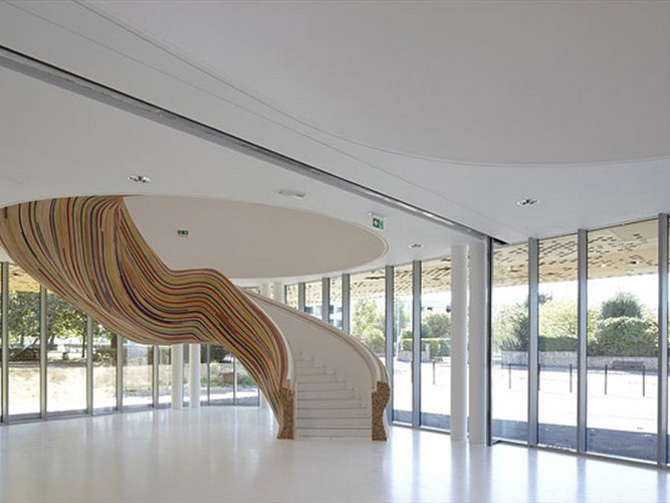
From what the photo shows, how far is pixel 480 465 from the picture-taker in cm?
933

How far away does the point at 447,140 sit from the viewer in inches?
233

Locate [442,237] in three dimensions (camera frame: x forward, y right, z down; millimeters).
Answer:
(11414, 1917, -242)

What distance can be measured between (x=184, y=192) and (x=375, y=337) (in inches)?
353

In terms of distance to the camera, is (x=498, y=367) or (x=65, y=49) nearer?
(x=65, y=49)

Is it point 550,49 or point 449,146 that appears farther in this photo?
point 449,146

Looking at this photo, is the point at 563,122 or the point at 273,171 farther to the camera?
the point at 273,171

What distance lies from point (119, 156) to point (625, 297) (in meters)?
8.01

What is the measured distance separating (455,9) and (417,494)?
18.8ft

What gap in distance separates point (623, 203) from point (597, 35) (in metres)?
5.47

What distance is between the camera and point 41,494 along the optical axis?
7409mm

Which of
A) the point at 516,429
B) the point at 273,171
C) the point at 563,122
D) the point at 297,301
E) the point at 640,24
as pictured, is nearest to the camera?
the point at 640,24

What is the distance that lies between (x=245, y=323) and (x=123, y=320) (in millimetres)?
2355

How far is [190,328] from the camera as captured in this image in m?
13.2

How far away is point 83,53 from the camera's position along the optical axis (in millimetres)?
4199

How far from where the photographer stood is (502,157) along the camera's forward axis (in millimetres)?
6380

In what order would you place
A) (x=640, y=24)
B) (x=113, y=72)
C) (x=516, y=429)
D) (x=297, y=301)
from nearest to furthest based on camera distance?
(x=640, y=24), (x=113, y=72), (x=516, y=429), (x=297, y=301)

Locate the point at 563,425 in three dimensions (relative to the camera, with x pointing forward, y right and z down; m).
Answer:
(11.09, 3.94, 3.00)

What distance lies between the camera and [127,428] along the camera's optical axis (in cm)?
1371

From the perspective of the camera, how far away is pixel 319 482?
8108mm

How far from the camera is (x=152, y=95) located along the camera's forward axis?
193 inches

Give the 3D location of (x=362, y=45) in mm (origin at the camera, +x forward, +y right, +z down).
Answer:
(3934, 167, -1265)

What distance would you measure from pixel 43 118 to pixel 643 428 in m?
9.38
